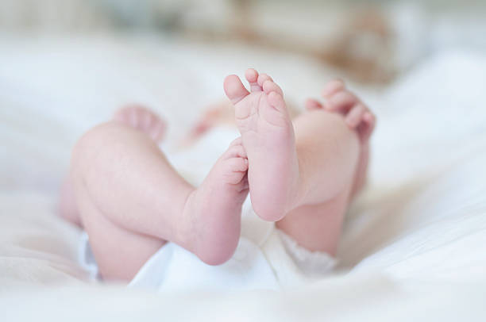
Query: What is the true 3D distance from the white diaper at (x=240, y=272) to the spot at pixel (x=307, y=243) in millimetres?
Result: 62 mm
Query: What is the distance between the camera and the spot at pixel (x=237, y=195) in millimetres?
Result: 449 mm
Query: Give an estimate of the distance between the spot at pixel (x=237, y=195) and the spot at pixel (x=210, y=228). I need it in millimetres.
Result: 27 mm
